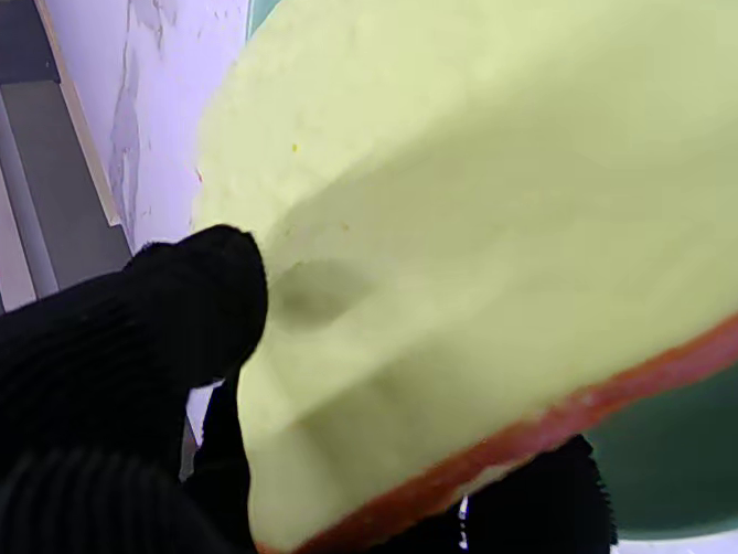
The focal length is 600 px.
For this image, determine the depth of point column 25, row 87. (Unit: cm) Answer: about 50.8 cm
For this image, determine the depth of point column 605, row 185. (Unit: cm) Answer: about 8.7 cm
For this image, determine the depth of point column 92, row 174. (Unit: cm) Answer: about 50.7 cm
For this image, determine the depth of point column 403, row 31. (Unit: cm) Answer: about 11.4 cm
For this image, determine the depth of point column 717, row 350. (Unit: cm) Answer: about 7.7 cm
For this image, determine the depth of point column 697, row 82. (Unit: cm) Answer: about 8.5 cm
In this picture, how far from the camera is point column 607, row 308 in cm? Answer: about 8.2 cm
